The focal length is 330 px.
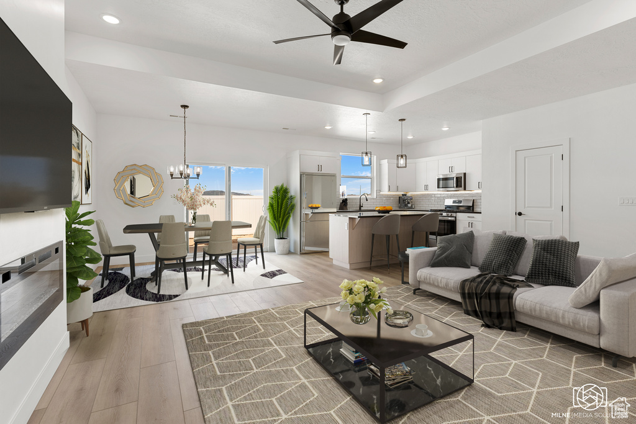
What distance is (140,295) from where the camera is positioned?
3.95 meters

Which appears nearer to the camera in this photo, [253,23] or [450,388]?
[450,388]

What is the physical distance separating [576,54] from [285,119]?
13.7 feet

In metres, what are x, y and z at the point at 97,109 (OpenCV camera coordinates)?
(-3.60, -1.68, 5.37)

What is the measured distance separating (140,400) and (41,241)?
1122mm

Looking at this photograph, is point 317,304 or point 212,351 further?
point 317,304

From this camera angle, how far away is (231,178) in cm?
685

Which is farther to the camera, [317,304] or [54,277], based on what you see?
[317,304]

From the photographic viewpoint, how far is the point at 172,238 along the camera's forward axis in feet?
13.6

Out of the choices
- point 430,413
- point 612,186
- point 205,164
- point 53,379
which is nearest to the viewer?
point 430,413

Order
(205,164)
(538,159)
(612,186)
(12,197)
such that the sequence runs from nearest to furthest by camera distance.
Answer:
1. (12,197)
2. (612,186)
3. (538,159)
4. (205,164)

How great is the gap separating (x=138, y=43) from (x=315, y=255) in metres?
4.73

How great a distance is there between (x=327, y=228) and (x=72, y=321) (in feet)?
16.7

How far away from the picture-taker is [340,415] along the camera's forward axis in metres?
1.79

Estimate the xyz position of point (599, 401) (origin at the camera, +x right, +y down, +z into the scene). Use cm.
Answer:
(162, 109, 189)

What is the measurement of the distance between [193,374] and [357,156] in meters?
6.86

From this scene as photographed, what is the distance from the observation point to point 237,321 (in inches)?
122

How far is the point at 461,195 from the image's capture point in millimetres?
7691

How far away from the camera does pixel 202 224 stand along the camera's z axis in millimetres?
4867

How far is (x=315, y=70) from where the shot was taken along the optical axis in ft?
14.5

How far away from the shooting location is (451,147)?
782 centimetres

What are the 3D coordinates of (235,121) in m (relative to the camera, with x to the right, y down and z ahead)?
(-1.54, -1.69, 6.12)

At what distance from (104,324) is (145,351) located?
82cm
